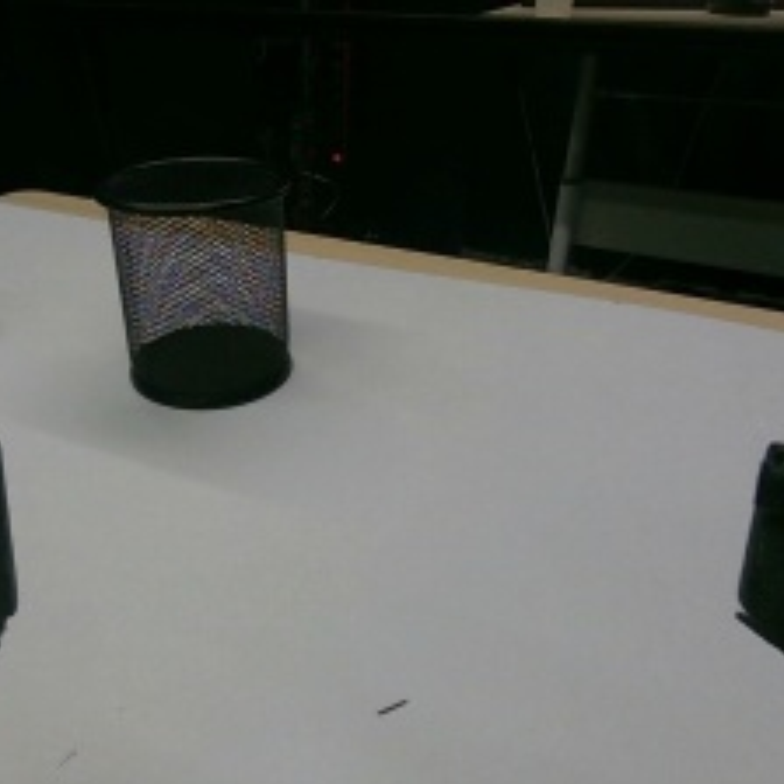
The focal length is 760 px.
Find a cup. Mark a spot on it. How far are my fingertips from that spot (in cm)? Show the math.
Where the fingertips would meet: at (366, 462), depth ≈ 11.2 cm
Cup: at (197, 208), depth ≈ 31.0 cm
Ahead = object depth - fingertip depth = 31.0 - 11.2 = 19.8 cm
Right of the fingertips ≈ -5.3 cm
Down from the fingertips ≈ -9.2 cm
Straight-line distance = sqrt(ahead^2 + right^2 + down^2) = sqrt(19.8^2 + (-5.3)^2 + (-9.2)^2) = 22.5 cm
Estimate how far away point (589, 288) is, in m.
0.536
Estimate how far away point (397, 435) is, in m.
0.342
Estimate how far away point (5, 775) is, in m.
0.204
